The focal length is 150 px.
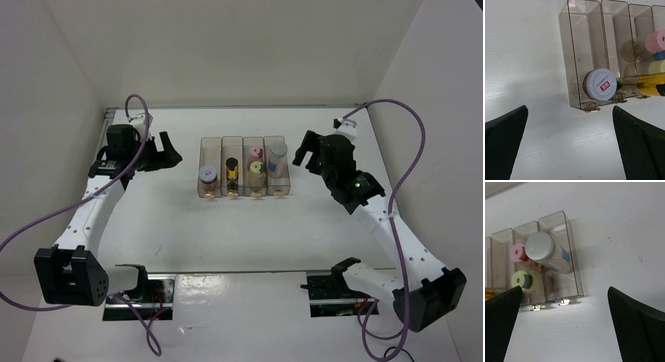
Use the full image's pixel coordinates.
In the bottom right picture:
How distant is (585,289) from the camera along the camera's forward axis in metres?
0.390

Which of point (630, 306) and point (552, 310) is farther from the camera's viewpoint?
point (552, 310)

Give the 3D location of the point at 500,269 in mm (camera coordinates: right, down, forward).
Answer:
(-247, -7, 475)

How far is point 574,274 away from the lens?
40.4cm

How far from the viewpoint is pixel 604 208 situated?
416 millimetres

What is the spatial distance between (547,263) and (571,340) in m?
0.214

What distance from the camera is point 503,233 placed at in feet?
1.470

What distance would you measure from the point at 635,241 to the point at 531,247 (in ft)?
0.853

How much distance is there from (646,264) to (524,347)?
39.1cm

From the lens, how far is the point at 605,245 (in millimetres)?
397

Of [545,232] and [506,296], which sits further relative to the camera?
[545,232]

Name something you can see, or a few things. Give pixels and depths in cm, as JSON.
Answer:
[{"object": "grey lid", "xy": [539, 246], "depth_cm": 26.6}]

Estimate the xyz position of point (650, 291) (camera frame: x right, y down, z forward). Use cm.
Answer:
(17.7, 4.4, 34.7)

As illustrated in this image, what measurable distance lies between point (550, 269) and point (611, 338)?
24.1 cm

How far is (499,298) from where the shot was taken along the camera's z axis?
10.6 centimetres

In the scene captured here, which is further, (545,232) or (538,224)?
(545,232)

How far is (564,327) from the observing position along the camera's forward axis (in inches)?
15.17

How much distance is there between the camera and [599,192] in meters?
0.431
